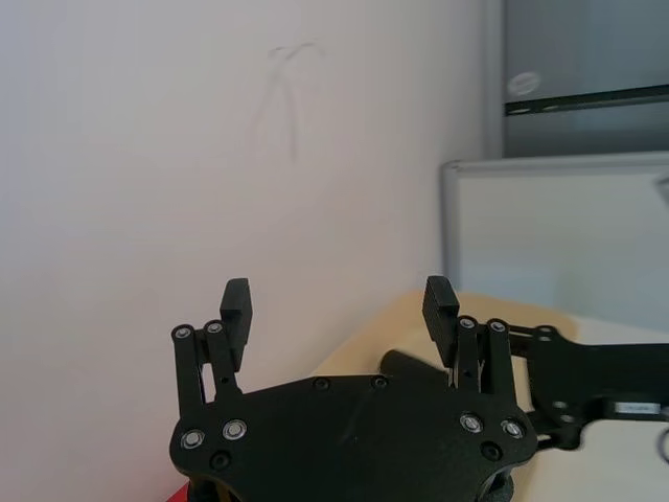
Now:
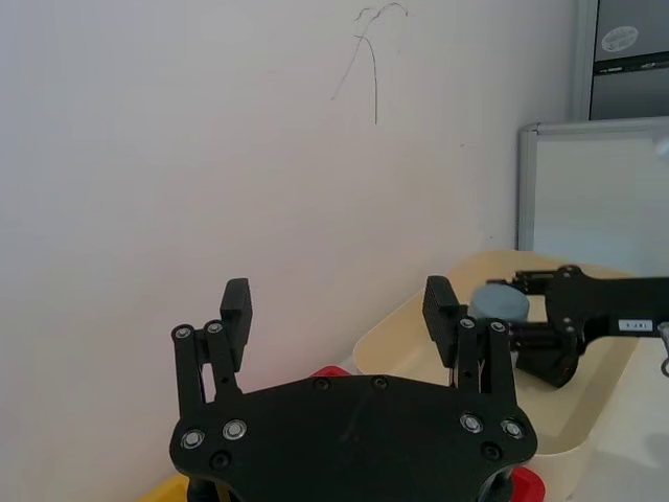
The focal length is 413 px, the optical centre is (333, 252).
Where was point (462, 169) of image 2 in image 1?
[386, 210]
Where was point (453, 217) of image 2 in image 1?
[379, 258]
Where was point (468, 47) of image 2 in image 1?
[385, 87]
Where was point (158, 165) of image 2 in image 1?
out of view
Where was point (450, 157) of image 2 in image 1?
[372, 198]
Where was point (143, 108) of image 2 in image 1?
out of view
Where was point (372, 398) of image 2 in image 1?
on the gripper
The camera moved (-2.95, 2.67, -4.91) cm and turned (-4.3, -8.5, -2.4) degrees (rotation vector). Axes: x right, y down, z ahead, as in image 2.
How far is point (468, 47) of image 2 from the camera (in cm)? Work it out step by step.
In image 1: (385, 87)
Lens distortion: small
With the camera's turn undone = (385, 87) rotated by (4.3, 8.5, 2.4) degrees = (460, 48)
Parallax in x = 460 - 468 = -8 px, too small to triangulate
Estimated depth: about 63.7 cm
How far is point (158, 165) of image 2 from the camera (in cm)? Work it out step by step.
In image 1: out of view, so can't triangulate
Estimated depth: about 35.0 cm
